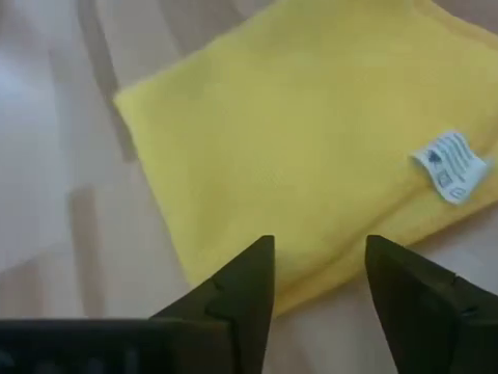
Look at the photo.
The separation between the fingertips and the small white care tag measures 0.057 m.
